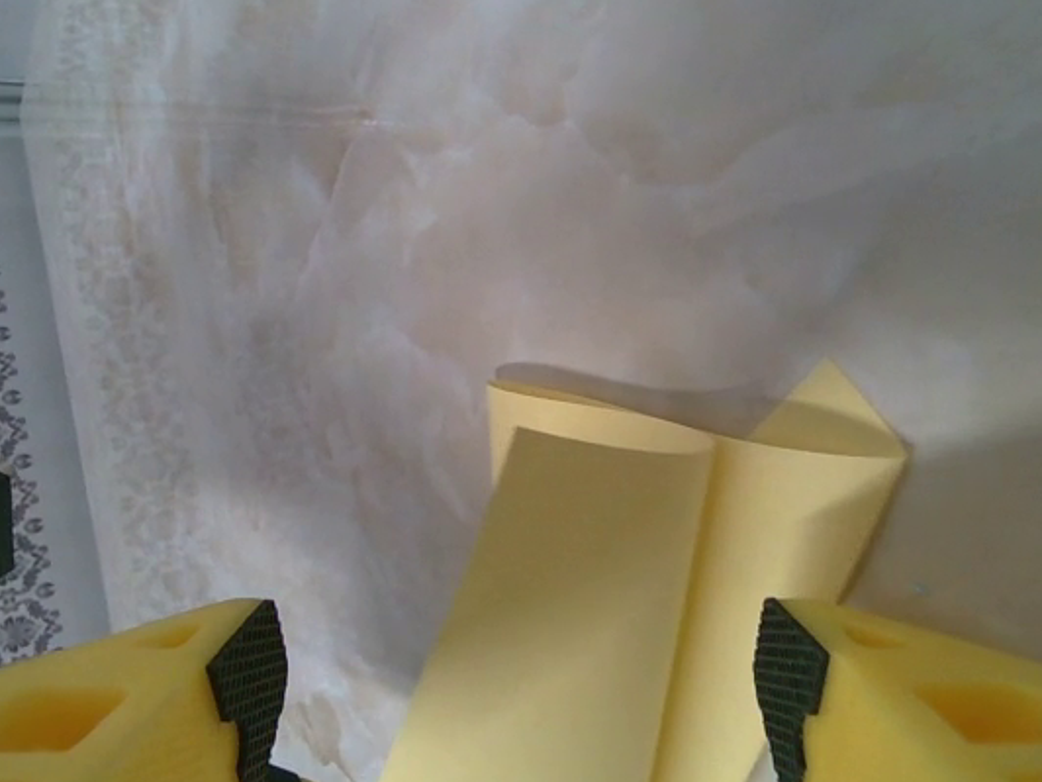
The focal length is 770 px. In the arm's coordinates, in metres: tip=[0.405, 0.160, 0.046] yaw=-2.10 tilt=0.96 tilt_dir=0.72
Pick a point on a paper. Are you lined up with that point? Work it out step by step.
Paper: pixel (588, 671)
Going straight down, the gripper lands at: (705, 560)
Error right in the picture ≈ -0.015 m
Error up in the picture ≈ -0.022 m
Picture right, in the arm's axes = (cos(yaw), sin(yaw)) = (cos(-2.10), sin(-2.10)) = (-0.505, -0.863)
Picture up, in the arm's axes = (-sin(yaw), cos(yaw)) = (0.863, -0.505)
Move = error right * picture right + error up * picture up = -0.015 * (-0.505, -0.863) + (-0.022) * (0.863, -0.505) = (-0.011, 0.024) m
New position = tip + move = (0.405, 0.160) + (-0.011, 0.024) = (0.394, 0.184) m
Length of the move = sqrt((-0.011)^2 + 0.024^2) = 0.026 m
Lined up (within 0.02 m)? 0.026 >= 0.02, so no
